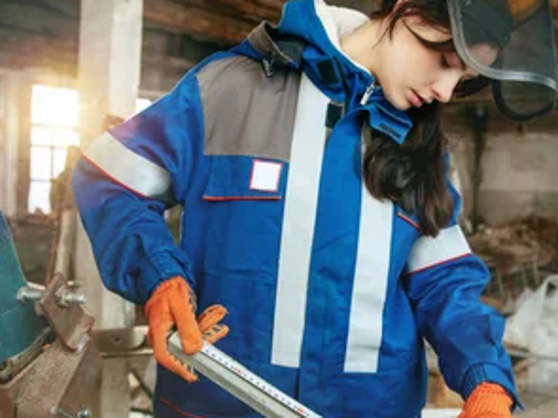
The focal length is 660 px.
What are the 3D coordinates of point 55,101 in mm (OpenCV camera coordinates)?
(-2340, -1151, 7534)

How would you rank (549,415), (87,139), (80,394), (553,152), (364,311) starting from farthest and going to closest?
(553,152) → (549,415) → (87,139) → (364,311) → (80,394)

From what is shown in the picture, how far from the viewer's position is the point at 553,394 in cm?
470

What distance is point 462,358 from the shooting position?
1405 millimetres

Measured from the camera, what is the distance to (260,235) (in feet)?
4.88

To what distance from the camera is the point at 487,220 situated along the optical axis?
1478 centimetres

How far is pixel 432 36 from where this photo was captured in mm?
1400

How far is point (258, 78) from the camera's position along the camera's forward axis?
5.13 ft

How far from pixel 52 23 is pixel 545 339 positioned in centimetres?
577

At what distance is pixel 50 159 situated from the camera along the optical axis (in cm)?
754

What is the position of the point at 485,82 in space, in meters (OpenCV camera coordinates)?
(0.52, -0.32, 1.61)

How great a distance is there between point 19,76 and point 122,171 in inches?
249

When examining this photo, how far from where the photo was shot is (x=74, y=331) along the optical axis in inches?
48.5

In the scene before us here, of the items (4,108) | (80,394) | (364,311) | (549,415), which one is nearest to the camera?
(80,394)

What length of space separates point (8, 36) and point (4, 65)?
11.2 inches

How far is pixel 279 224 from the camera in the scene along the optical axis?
4.86 ft

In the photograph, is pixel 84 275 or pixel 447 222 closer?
pixel 447 222

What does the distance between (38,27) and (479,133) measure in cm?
1024

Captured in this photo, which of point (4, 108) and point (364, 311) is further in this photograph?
point (4, 108)

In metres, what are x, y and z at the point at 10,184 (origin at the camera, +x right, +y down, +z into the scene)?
(-2.69, -0.25, 7.26)

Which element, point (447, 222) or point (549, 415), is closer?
point (447, 222)

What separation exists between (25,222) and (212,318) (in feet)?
21.3

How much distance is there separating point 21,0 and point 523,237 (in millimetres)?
7078
